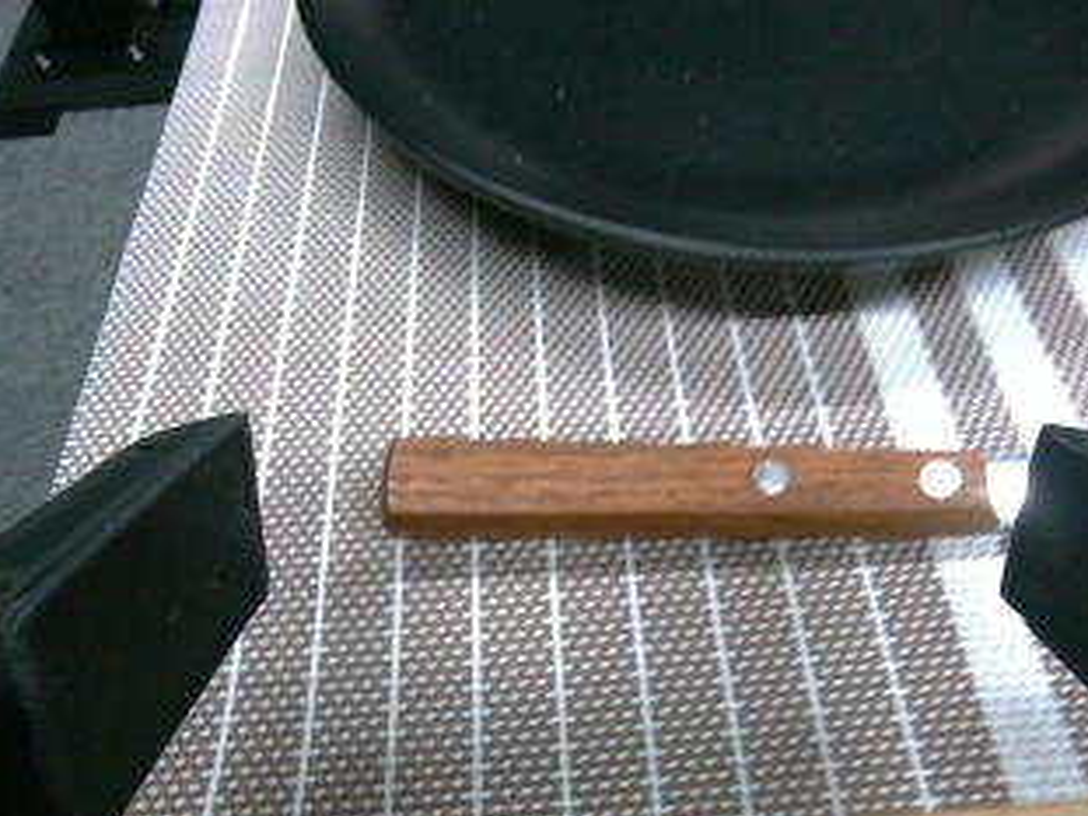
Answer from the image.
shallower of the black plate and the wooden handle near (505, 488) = wooden handle
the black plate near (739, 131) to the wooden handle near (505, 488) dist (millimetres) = 102
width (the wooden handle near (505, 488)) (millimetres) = 14
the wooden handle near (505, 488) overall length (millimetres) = 96
